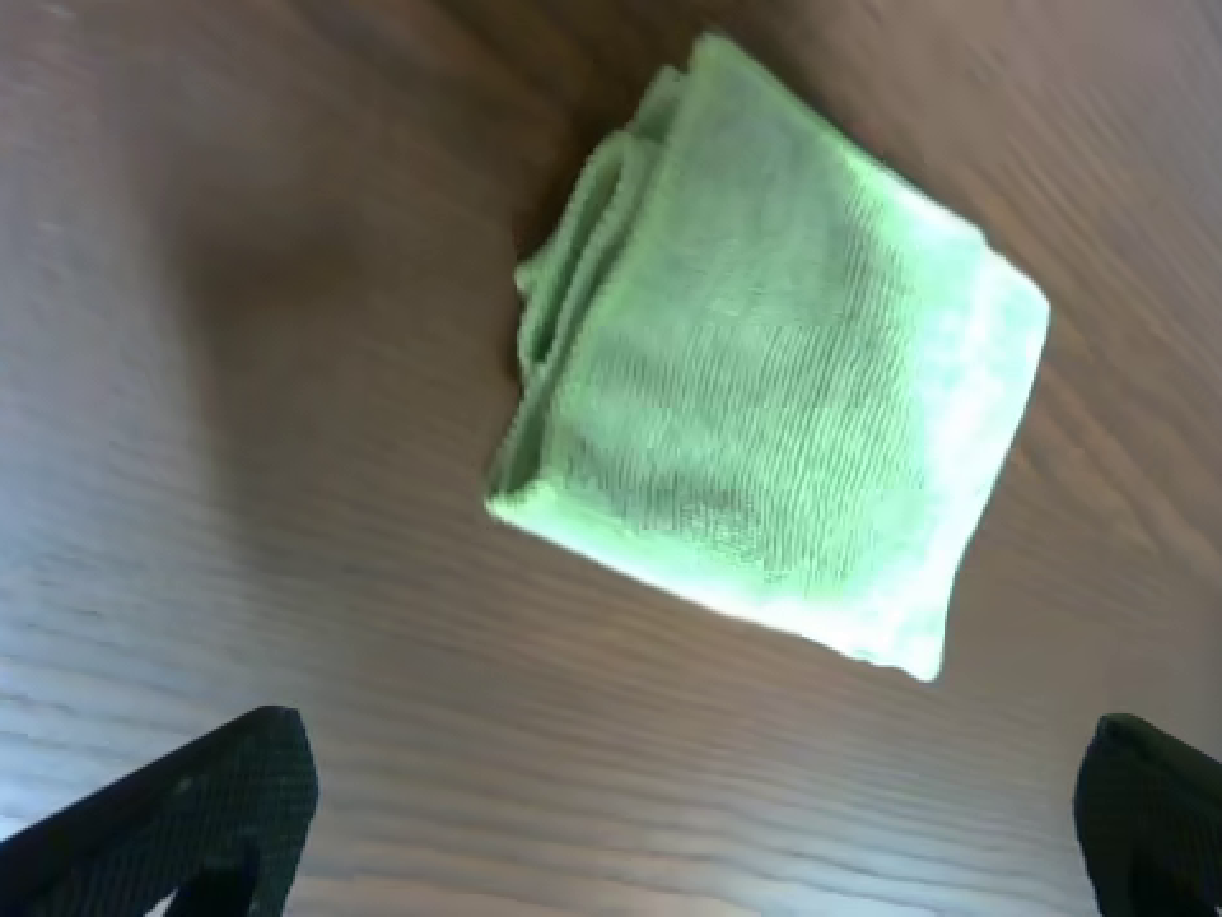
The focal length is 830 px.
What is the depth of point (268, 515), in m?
0.168
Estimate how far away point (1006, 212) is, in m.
0.270
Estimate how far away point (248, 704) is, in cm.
17.3
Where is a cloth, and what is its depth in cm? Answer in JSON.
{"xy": [770, 436], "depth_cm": 17.9}
